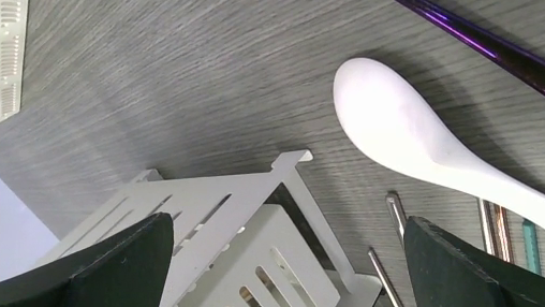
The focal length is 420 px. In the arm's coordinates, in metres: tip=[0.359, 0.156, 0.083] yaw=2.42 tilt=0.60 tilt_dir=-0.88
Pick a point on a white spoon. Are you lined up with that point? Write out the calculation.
White spoon: at (389, 122)
Spot straight below the gripper: (354, 144)
Error right in the picture ~ 0.013 m
Error up in the picture ~ 0.018 m
Picture right, in the arm's axes = (cos(yaw), sin(yaw)) = (cos(2.42), sin(2.42)) = (-0.751, 0.661)
Picture up, in the arm's axes = (-sin(yaw), cos(yaw)) = (-0.661, -0.751)
Move = error right * picture right + error up * picture up = 0.013 * (-0.751, 0.661) + 0.018 * (-0.661, -0.751) = (-0.022, -0.005) m
New position = tip + move = (0.359, 0.156) + (-0.022, -0.005) = (0.337, 0.151) m
Distance to move = sqrt((-0.022)**2 + (-0.005)**2) = 0.023 m
Lined up (within 0.02 m)? 0.023 >= 0.02, so no
